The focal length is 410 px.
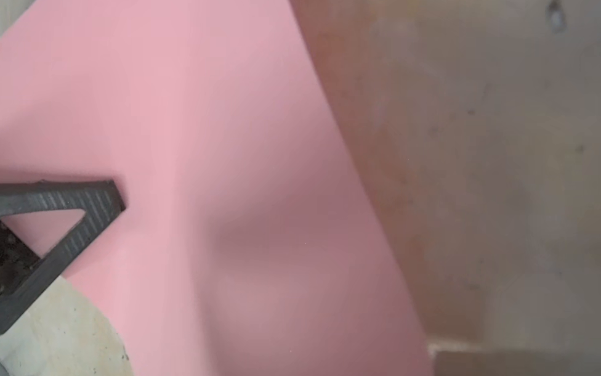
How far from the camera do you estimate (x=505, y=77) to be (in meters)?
0.082

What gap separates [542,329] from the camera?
3.44 inches

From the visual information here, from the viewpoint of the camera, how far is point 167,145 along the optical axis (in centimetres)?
14.8

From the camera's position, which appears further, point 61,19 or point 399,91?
point 61,19

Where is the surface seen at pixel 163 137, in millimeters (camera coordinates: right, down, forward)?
(-52, -18, 148)

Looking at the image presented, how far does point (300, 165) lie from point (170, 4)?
0.073 m

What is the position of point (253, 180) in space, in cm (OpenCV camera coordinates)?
(-1.4, -0.2, 11.8)

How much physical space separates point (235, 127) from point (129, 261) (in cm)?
10.2

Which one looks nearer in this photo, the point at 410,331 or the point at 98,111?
the point at 410,331

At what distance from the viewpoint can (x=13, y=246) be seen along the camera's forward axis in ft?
0.544

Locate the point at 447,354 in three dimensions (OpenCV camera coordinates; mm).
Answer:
(30, 33, 100)

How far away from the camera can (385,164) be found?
99mm

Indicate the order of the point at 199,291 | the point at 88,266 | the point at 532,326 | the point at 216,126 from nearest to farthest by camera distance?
the point at 532,326 < the point at 216,126 < the point at 199,291 < the point at 88,266

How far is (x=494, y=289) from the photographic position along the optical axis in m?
0.091

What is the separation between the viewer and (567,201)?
3.18 inches

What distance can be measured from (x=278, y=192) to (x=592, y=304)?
0.065 m

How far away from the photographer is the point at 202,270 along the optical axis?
141 millimetres

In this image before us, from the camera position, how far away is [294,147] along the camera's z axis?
110mm

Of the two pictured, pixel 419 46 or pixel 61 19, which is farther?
pixel 61 19

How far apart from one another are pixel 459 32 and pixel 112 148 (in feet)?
0.438

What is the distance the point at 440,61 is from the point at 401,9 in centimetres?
1.3

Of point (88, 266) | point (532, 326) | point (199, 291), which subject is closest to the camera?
point (532, 326)

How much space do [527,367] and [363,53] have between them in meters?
0.066
